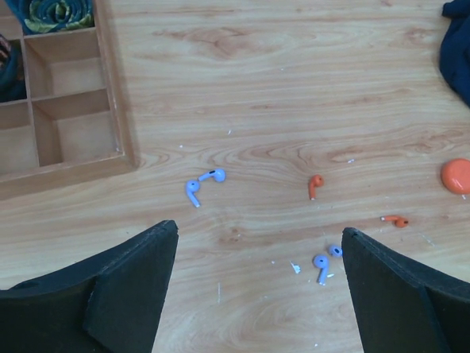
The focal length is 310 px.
### After a 30 centimetres push forward along its pointing axis, is the end effector still shy of the orange earbud at pixel 316,180? Return a boolean.
false

### After a 31 centimetres push forward along its pointing axis, is the end effector still shy of the orange-red puck? Return a boolean.
false

### what sideways move puts the gripper in line with the orange earbud at pixel 316,180?
Approximately 6.8 centimetres right.

